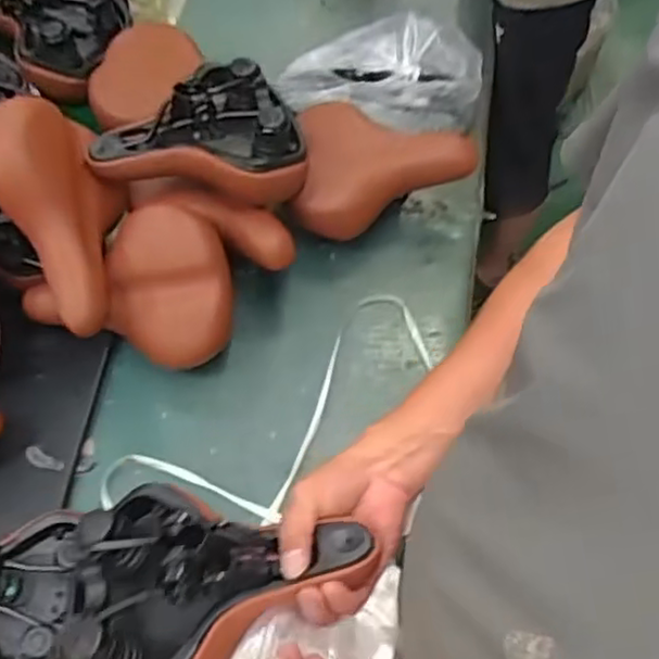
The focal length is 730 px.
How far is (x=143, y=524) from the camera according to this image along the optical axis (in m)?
0.58

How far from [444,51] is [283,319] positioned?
458 mm

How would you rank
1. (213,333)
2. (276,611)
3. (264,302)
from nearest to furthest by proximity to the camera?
1. (276,611)
2. (213,333)
3. (264,302)

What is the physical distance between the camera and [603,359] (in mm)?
282

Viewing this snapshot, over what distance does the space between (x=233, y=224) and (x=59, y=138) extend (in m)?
0.21

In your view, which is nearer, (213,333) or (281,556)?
(281,556)

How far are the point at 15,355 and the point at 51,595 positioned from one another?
29.6 cm

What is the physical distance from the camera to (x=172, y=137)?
0.88m

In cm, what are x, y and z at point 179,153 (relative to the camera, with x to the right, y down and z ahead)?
(-16.9, -19.0, 86.4)

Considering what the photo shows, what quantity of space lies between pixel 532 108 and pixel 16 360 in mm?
956

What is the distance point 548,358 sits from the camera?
0.32 metres

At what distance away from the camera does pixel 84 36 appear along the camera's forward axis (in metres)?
1.14

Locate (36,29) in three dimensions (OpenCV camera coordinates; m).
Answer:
(-0.418, -0.415, 1.127)

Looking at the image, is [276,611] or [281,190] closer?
[276,611]

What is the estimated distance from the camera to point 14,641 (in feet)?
2.31

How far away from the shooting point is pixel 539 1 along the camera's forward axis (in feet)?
3.72

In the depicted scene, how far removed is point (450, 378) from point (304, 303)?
1.481 feet

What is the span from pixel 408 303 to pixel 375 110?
285mm

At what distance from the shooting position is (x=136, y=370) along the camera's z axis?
0.93 m

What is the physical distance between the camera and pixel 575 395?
295 millimetres

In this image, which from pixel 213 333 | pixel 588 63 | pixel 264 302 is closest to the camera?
pixel 213 333

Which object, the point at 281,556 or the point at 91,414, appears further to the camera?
the point at 91,414

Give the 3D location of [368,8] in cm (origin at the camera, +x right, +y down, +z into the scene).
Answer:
(6.4, -50.7, 127.9)
